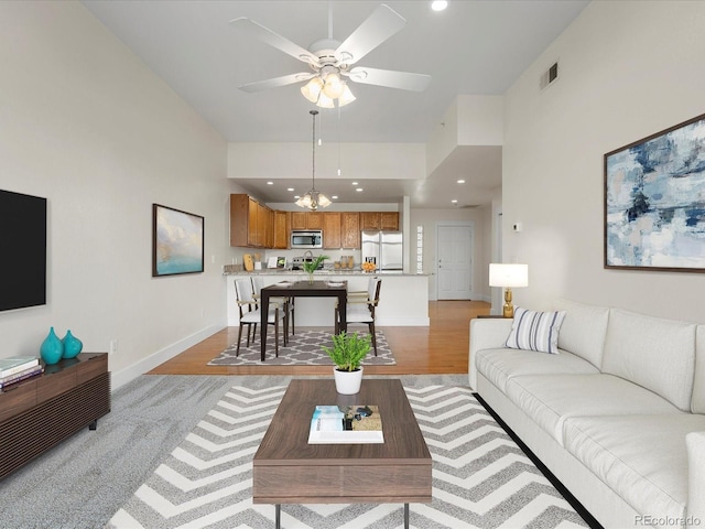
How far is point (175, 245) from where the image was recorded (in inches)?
173

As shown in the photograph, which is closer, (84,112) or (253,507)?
(253,507)

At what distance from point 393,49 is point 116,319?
11.1 feet

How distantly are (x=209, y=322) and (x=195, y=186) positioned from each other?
1.93 m

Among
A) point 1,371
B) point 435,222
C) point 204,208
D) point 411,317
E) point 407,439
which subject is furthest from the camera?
point 435,222

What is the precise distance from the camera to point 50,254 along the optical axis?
259 cm

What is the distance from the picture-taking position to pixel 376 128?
18.1ft

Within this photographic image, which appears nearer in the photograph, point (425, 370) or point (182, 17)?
point (182, 17)

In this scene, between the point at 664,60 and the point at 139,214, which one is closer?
the point at 664,60

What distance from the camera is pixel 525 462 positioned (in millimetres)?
2115

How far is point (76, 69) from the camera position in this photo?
2.84 m

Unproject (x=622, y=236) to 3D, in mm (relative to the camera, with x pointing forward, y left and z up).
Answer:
(2506, -1758, 183)

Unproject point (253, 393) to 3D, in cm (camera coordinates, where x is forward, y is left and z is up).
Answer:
(320, 82, -107)

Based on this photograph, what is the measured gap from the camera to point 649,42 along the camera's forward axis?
2301 mm

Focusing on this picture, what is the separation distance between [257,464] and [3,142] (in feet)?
7.69

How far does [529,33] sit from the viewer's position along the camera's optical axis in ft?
10.6

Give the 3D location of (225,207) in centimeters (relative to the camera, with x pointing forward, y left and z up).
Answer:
(618, 204, 91)

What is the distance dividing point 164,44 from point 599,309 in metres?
4.04

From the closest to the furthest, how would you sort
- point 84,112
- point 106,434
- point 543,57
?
point 106,434
point 84,112
point 543,57

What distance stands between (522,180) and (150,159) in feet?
12.5

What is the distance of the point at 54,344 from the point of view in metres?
2.39

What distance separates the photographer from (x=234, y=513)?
5.56 ft

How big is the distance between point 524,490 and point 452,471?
1.15 feet
